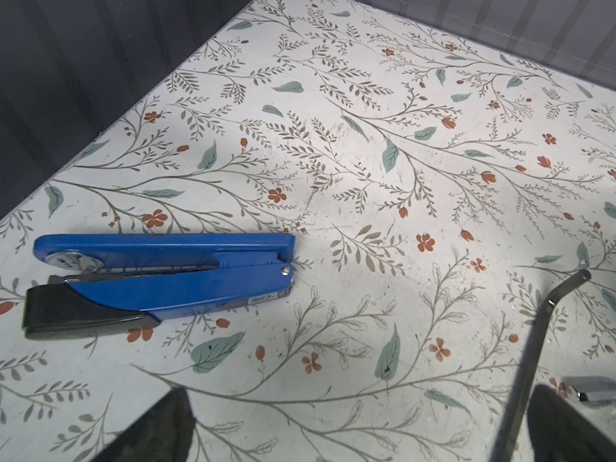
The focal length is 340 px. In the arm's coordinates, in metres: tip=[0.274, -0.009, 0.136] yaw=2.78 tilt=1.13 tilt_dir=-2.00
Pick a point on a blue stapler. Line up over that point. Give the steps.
Blue stapler: pixel (147, 279)
Where the gripper would land: (323, 450)
Error right in the image ≈ -0.111 m
Error up in the image ≈ 0.078 m
Image right, in the arm's axes = (cos(yaw), sin(yaw)) = (cos(2.78), sin(2.78)) = (-0.935, 0.354)
Image up, in the arm's axes = (-sin(yaw), cos(yaw)) = (-0.354, -0.935)
Move = error right × image right + error up × image up = -0.111 × (-0.935, 0.354) + 0.078 × (-0.354, -0.935) = (0.076, -0.112) m
Target = tip + move = (0.274, -0.009) + (0.076, -0.112) = (0.350, -0.121) m
Distance to move = √(0.076² + (-0.112)²) = 0.135 m
Lined up already (within 0.02 m)? 0.135 ≥ 0.02, so no
